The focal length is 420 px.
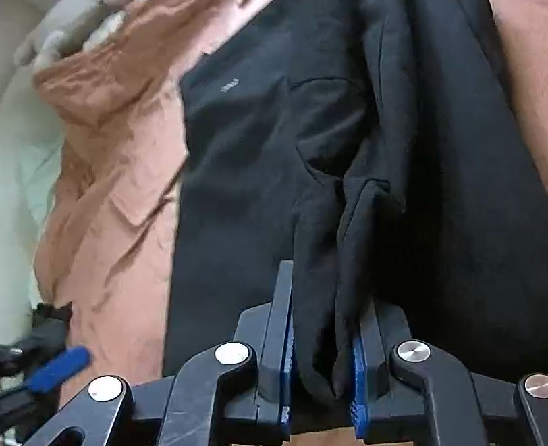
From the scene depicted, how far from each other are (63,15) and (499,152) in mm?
1327

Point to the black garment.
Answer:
(361, 134)

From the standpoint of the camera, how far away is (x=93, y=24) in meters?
1.076

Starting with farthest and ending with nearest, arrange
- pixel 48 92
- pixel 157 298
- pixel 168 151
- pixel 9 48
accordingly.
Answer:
1. pixel 9 48
2. pixel 48 92
3. pixel 168 151
4. pixel 157 298

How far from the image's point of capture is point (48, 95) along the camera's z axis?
3.405 feet

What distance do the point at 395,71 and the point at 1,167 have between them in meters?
1.415

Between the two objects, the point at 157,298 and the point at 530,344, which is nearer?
the point at 530,344

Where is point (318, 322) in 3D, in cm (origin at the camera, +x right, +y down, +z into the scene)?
(1.0, 2.4, 9.9)

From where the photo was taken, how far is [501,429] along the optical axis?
6.6 cm

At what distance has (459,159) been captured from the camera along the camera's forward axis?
13.7cm

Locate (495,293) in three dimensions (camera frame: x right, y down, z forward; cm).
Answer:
(6.9, 2.4, 11.8)

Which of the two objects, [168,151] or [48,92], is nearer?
[168,151]

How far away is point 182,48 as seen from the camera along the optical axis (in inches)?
28.18

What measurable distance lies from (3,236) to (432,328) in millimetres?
1317

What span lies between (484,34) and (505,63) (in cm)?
1.8

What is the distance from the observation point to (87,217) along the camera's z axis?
2.937 ft

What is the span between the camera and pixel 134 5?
34.83 inches

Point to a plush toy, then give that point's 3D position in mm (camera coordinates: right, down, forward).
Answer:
[84, 12], at (-598, -612, 1058)

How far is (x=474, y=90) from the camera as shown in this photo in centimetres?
14.1
